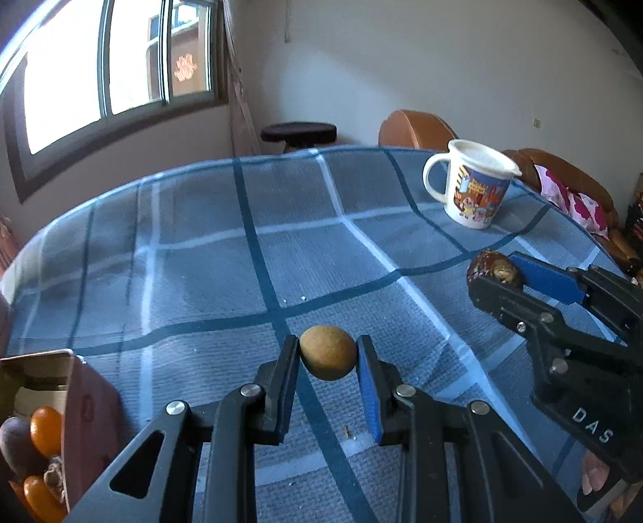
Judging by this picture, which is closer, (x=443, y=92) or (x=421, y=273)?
(x=421, y=273)

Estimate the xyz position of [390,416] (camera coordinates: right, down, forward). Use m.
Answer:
(0.021, 0.048, 0.065)

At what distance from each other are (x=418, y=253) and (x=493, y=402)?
155 mm

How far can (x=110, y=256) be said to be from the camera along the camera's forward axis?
20.2cm

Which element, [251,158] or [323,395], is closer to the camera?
[323,395]

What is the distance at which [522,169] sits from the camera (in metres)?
1.578

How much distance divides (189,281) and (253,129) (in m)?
2.280

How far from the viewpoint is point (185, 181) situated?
251 millimetres

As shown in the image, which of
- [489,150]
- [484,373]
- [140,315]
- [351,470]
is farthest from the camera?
[489,150]

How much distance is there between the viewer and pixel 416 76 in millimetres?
1662

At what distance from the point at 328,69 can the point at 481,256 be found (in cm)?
239.2

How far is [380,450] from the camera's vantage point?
0.100 metres

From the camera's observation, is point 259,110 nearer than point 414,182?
No

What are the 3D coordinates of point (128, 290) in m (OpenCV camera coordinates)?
(-0.178, 0.023, 0.181)

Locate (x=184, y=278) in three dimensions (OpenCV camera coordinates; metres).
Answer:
(-0.117, 0.013, 0.192)

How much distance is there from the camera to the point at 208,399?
118mm

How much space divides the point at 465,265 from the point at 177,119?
70.29 inches

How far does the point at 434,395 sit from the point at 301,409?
78mm

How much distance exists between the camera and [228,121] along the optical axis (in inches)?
74.26

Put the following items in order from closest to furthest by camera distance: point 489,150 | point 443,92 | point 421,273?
point 421,273 → point 489,150 → point 443,92

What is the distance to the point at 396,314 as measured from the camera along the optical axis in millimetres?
171

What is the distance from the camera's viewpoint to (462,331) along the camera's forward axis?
154mm

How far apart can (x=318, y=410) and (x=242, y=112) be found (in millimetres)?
2357
